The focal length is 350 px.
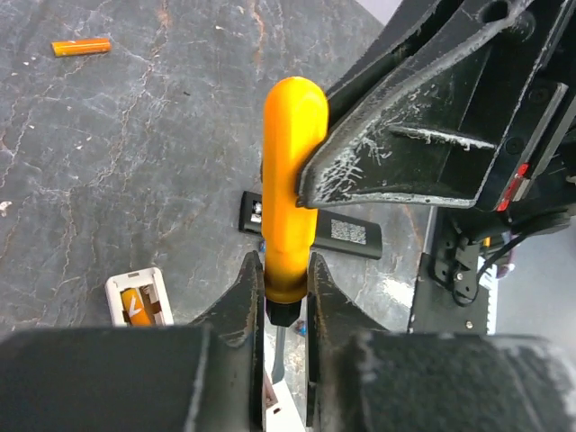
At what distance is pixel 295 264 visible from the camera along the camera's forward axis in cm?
11.9

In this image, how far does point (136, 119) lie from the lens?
0.973 feet

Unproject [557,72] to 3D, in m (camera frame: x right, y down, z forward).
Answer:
(0.091, -0.050, 0.121)

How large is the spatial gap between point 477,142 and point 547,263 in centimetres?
53.3

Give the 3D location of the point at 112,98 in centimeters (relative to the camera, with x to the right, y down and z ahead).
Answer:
(-15.1, -9.9, 29.3)

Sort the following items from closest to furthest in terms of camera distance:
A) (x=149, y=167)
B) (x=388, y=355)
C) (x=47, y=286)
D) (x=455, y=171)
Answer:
(x=388, y=355) → (x=455, y=171) → (x=47, y=286) → (x=149, y=167)

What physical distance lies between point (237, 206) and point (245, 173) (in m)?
0.036

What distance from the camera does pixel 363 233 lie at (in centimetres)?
35.5

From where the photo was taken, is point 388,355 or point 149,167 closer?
point 388,355

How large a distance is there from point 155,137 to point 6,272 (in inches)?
5.68

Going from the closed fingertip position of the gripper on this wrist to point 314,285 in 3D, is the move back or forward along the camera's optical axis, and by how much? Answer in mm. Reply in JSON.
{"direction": "back", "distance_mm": 42}

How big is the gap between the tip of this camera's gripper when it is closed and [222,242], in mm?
159

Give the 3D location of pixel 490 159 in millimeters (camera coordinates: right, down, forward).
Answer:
(72, -21, 128)

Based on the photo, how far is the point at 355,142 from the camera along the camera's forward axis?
0.327ft

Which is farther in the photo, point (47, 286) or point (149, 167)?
point (149, 167)

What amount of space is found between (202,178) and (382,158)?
22.6cm

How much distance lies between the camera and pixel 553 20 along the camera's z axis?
0.356ft

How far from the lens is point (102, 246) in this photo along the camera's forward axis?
252mm

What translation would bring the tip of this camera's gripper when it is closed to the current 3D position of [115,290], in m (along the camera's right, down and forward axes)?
(-0.114, 0.029, 0.080)

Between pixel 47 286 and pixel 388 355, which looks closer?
pixel 388 355

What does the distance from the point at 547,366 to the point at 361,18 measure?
0.578m

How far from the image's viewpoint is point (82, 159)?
0.265 metres

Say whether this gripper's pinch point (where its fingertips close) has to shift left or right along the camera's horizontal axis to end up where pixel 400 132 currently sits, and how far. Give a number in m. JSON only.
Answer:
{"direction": "right", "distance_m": 0.035}

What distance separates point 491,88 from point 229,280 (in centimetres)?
22.9

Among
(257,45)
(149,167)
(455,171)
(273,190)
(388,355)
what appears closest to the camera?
(388,355)

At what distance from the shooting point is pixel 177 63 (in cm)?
33.5

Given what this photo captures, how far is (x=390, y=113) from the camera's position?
0.103m
